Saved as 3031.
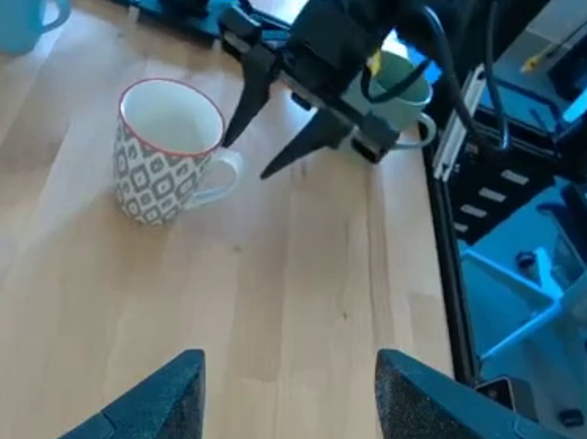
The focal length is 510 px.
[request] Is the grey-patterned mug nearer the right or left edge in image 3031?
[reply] left
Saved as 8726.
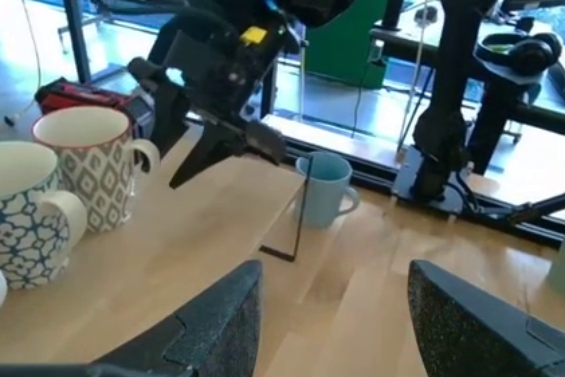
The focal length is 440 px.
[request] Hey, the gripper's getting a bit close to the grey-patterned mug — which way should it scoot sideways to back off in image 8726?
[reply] right
